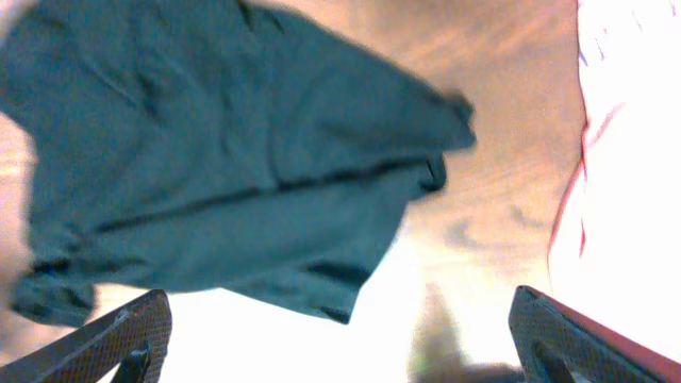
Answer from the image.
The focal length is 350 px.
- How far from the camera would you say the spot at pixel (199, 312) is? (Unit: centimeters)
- 43.9cm
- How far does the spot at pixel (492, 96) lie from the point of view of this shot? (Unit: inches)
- 15.8in
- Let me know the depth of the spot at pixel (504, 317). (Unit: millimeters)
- 424mm
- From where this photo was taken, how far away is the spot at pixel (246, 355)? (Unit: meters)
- 0.442m
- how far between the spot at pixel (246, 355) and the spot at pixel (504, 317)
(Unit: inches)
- 13.0in
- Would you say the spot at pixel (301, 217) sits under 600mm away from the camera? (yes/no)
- yes
